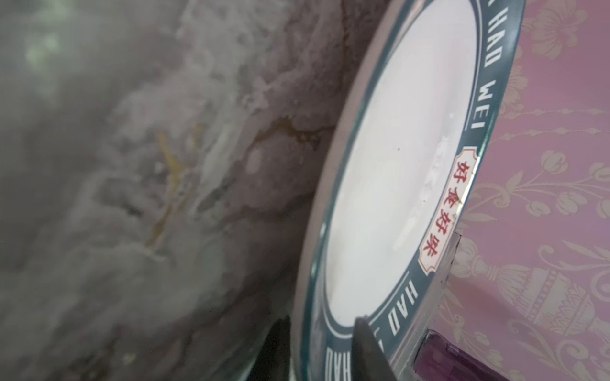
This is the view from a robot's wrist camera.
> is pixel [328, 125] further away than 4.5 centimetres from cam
yes
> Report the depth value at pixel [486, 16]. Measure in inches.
I'd say 5.2 inches.
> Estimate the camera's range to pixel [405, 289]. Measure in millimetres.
I'd say 180 millimetres.
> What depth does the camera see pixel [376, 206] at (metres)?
Maybe 0.121 metres.
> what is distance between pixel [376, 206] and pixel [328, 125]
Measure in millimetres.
Approximately 47 millimetres.
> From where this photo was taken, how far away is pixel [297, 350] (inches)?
The depth is 3.0 inches.
